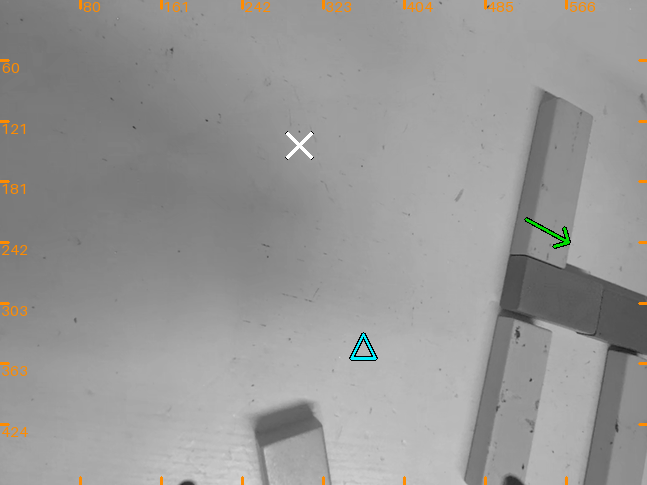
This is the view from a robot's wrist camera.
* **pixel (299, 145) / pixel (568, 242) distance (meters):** 0.160
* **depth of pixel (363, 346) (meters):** 0.208
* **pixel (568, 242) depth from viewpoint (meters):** 0.233
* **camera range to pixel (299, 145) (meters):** 0.205
